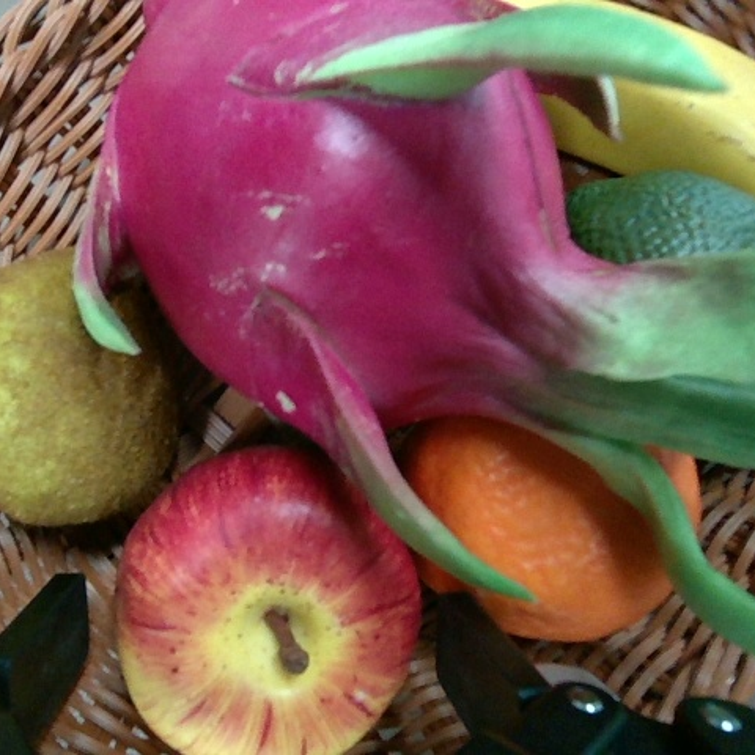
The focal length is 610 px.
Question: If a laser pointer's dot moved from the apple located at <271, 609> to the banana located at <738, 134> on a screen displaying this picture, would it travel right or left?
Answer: Right

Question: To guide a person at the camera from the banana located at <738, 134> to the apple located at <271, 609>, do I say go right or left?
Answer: Left

